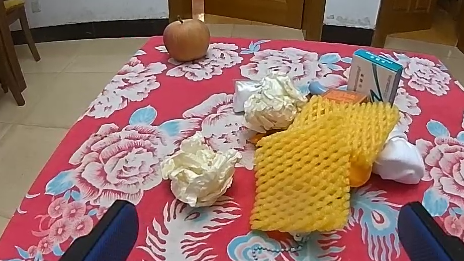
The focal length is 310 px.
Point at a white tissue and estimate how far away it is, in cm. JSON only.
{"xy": [199, 172], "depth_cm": 22.4}
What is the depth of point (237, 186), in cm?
26.3
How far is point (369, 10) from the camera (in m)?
1.84
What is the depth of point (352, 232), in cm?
22.8
